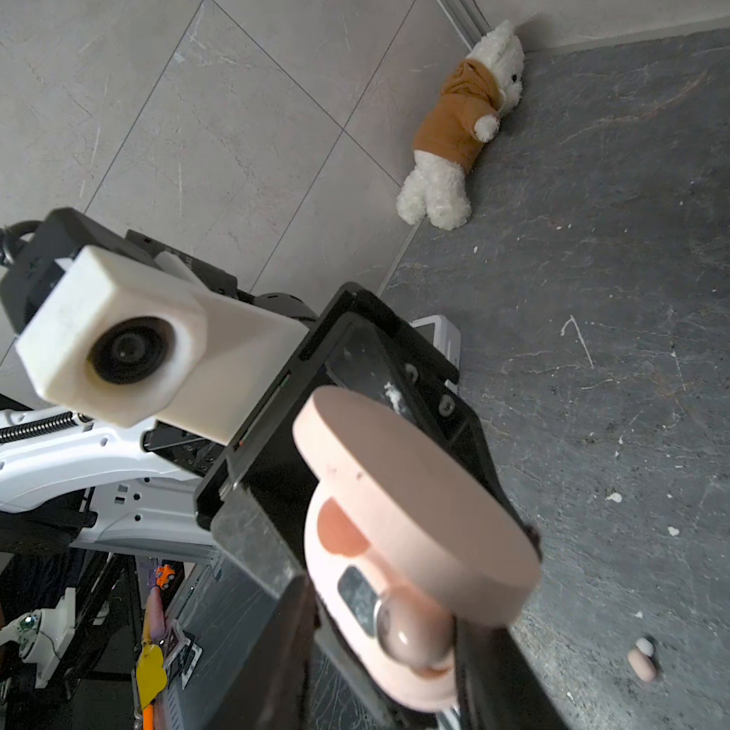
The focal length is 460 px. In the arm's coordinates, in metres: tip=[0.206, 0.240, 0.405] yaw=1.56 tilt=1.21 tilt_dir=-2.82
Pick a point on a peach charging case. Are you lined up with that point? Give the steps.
Peach charging case: at (410, 533)
Spot straight below the gripper: (408, 604)
Gap right in the picture: about 0.022 m
Gap up in the picture: about 0.005 m
Picture right, in the arm's axes = (cos(yaw), sin(yaw)) = (cos(1.56), sin(1.56)) = (0.011, 1.000)
Picture up, in the arm's axes = (-sin(yaw), cos(yaw)) = (-1.000, 0.011)
Move = gap right * picture right + gap up * picture up = 0.022 * (0.011, 1.000) + 0.005 * (-1.000, 0.011) = (-0.005, 0.022) m
Goal = tip + move = (0.206, 0.240) + (-0.005, 0.022) = (0.201, 0.262) m
Length of the move = sqrt((-0.005)^2 + 0.022^2) = 0.023 m
Lined up (within 0.02 m)? 0.023 >= 0.02, so no
